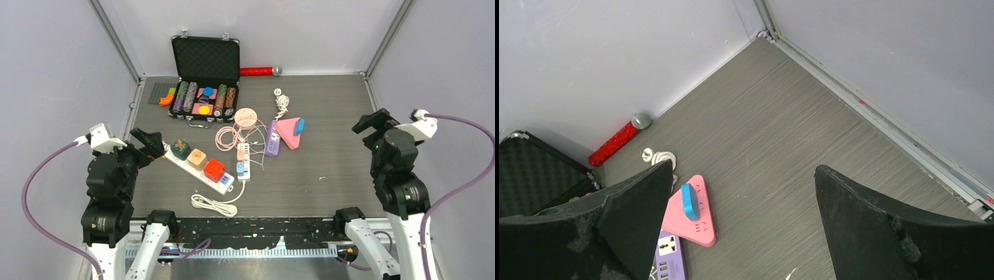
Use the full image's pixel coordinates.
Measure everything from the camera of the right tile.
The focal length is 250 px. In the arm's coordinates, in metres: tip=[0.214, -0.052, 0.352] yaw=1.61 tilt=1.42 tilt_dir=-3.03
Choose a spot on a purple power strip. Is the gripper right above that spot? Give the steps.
Purple power strip: pixel (669, 256)
Going straight down, the gripper lands at: (831, 243)
Error right in the picture: about -0.304 m
Error up in the picture: about -0.014 m
Picture right, in the arm's axes = (cos(yaw), sin(yaw)) = (cos(1.61), sin(1.61)) = (-0.039, 0.999)
Picture up, in the arm's axes = (-sin(yaw), cos(yaw)) = (-0.999, -0.039)
Move = error right * picture right + error up * picture up = -0.304 * (-0.039, 0.999) + (-0.014) * (-0.999, -0.039) = (0.026, -0.303) m
Target = tip + move = (0.214, -0.052) + (0.026, -0.303) = (0.240, -0.355) m
Length of the move = sqrt(0.026^2 + (-0.303)^2) = 0.304 m
Lined up (within 0.02 m)? 0.304 >= 0.02, so no
